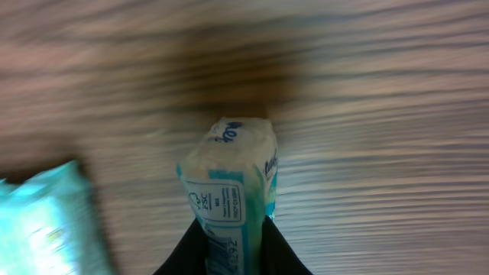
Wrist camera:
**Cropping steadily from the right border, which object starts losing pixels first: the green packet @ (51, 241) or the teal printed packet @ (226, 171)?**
the teal printed packet

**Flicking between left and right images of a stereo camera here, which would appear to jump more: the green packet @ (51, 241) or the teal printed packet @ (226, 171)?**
the teal printed packet

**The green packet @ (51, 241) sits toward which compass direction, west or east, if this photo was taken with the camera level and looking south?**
east

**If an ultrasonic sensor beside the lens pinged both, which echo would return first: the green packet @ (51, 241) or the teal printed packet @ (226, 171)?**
the teal printed packet

